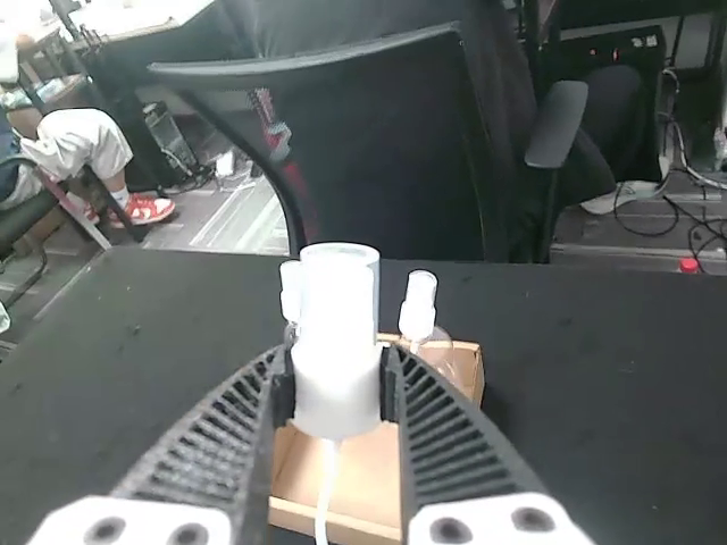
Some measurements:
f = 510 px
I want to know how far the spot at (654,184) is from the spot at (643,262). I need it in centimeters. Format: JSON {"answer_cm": 28.4}
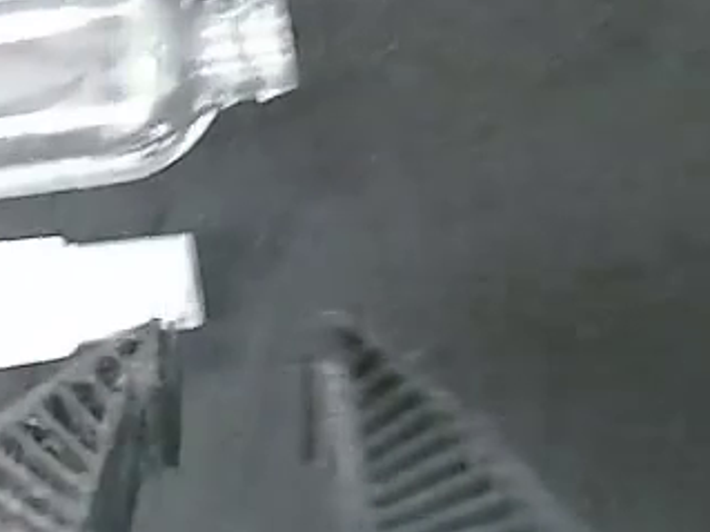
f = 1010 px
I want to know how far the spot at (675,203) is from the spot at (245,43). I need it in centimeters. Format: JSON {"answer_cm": 8.8}
